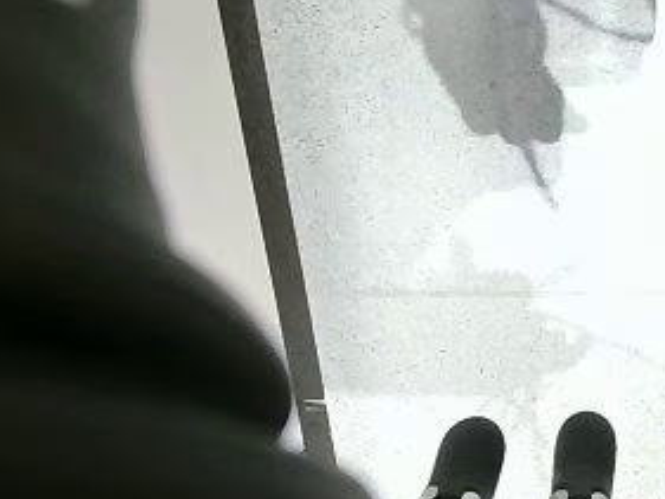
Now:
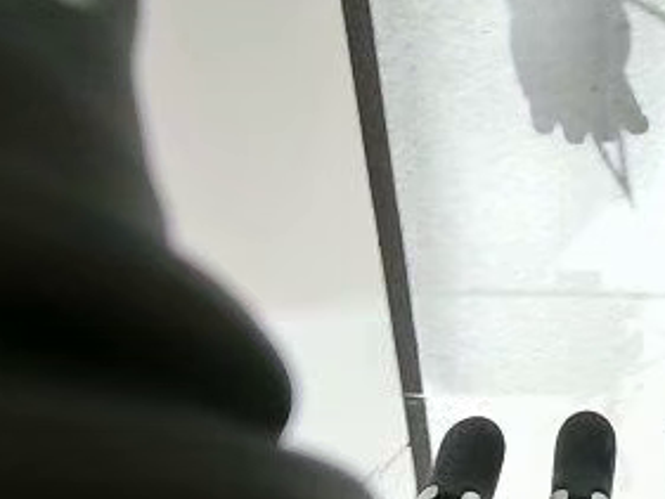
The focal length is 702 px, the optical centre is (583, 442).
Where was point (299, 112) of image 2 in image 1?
[174, 105]
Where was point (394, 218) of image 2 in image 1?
[288, 216]
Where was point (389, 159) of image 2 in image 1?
[280, 155]
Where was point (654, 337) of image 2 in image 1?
[561, 334]
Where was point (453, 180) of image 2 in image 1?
[349, 178]
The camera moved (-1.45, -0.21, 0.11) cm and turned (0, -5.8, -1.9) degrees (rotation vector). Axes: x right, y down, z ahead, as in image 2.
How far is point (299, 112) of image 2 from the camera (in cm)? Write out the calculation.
Same point in image 1: (174, 105)
Lens distortion: small
Without the rotation = (174, 105) rotated by (0, 5.8, 1.9) degrees = (275, 110)
Shift in x = 275 - 299 = -24 px
Pixels from centre = 275 - 583 = -308 px
Depth = (focal length * move right - pixels from centre * move ahead) / shift = (702 * (-1.45) - (-308) * 0.11) / (-24) = (-1017.9 - (-33.88)) / (-24) = -984.02 / (-24) = 41.0 cm
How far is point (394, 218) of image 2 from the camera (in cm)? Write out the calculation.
Same point in image 1: (288, 216)
Lens distortion: small
Without the rotation = (288, 216) rotated by (0, 5.8, 1.9) degrees = (376, 216)
Shift in x = 376 - 394 = -18 px
Pixels from centre = 376 - 583 = -207 px
Depth = (focal length * move right - pixels from centre * move ahead) / shift = (702 * (-1.45) - (-207) * 0.11) / (-18) = (-1017.9 - (-22.77)) / (-18) = -995.13 / (-18) = 55.3 cm
